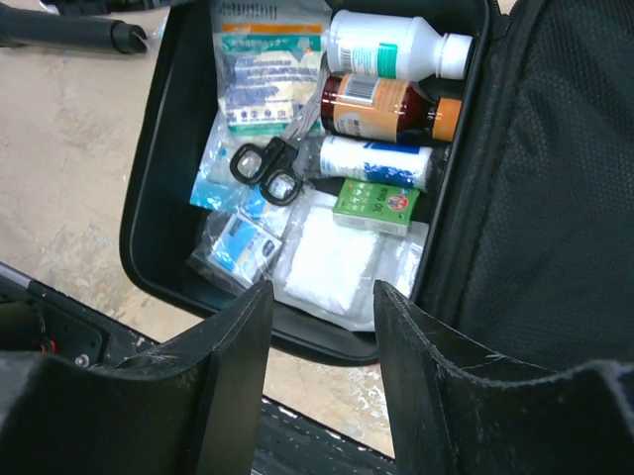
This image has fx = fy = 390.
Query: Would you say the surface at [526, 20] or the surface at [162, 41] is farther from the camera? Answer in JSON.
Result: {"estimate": "surface at [162, 41]"}
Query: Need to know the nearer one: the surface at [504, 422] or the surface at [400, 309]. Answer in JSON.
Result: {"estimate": "surface at [504, 422]"}
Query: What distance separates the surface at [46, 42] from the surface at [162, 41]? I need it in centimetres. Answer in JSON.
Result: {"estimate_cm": 23.7}
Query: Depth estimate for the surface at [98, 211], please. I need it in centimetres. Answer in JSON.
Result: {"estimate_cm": 41.1}
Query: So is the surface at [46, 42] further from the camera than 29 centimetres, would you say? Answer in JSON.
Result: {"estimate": true}
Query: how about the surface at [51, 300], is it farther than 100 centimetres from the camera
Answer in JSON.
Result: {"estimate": false}
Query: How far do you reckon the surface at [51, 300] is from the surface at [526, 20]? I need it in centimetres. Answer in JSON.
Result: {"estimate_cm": 49.8}
